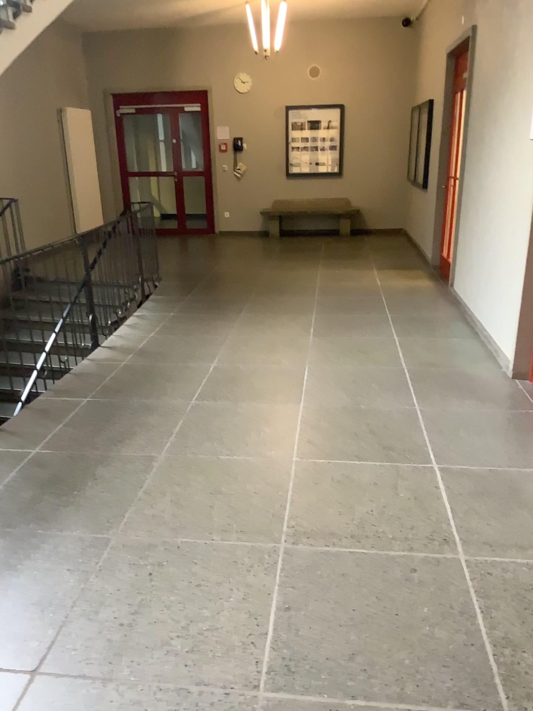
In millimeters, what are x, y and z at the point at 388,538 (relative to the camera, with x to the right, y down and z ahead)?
(493, 764, 2354)

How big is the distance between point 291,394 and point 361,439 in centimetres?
70

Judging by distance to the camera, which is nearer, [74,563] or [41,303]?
[74,563]

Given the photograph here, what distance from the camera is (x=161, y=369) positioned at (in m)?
4.18

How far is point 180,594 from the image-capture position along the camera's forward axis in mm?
2088

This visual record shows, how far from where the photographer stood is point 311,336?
4.79 meters

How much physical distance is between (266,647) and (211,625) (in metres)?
0.21

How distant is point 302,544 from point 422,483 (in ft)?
2.36

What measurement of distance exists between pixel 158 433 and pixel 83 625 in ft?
4.60

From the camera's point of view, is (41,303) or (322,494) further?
(41,303)

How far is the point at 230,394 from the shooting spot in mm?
3760

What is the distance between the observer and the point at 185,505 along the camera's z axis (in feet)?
8.59

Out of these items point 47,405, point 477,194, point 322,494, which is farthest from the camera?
point 477,194

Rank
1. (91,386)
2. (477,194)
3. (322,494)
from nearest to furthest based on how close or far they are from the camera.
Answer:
(322,494) < (91,386) < (477,194)

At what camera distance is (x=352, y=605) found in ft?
6.61

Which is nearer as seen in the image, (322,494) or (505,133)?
(322,494)

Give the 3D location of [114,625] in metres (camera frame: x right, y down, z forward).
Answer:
(-0.50, 0.92, 1.96)

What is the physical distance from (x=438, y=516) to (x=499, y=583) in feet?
1.38

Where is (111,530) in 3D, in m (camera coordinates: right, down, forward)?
(-0.64, 0.76, 2.45)

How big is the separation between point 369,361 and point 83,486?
88.9 inches

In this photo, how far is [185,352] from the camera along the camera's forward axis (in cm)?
448

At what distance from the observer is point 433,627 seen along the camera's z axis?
6.28 ft

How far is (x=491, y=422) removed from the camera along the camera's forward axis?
3.33m
